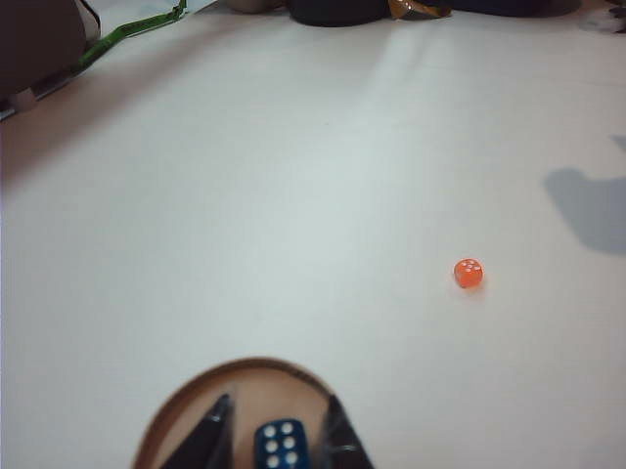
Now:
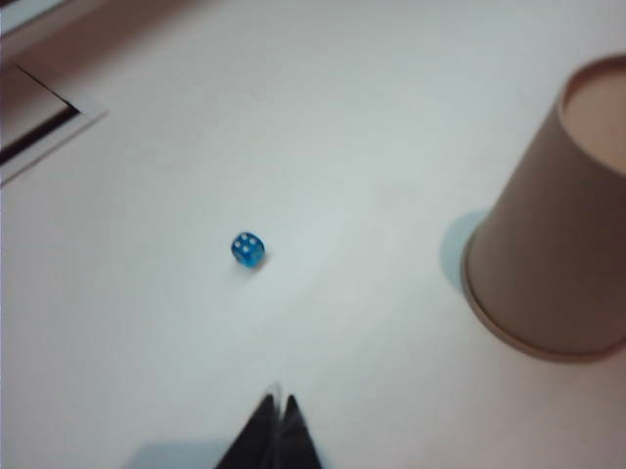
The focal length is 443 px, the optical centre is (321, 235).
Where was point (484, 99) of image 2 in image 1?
[222, 316]
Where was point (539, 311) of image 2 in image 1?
out of view
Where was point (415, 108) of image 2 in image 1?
[149, 344]
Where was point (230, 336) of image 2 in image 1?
out of view
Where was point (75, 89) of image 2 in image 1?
out of view
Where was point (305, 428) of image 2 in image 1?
on the gripper
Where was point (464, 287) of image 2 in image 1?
out of view
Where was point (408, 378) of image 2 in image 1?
out of view
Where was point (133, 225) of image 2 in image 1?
out of view
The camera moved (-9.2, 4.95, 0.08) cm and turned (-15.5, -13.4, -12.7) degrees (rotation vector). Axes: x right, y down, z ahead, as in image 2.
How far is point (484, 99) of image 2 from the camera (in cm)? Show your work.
Same point in image 1: (222, 316)
Lens distortion: small
With the camera's turn undone = (222, 316) rotated by (15.5, 13.4, 12.7) degrees = (326, 183)
Shift in x = 326 - 484 = -158 px
Pixels from centre = 326 - 321 = 5 px
Depth = (focal length · move right - pixels from centre · move ahead) / shift = (443 · (-9.2) - 5 · 0.08) / (-158) = (-4075.6 - 0.4) / (-158) = -4076 / (-158) = 25.8 cm
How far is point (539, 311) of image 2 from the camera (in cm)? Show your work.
Same point in image 1: out of view, so can't triangulate
Depth ≈ 15.8 cm
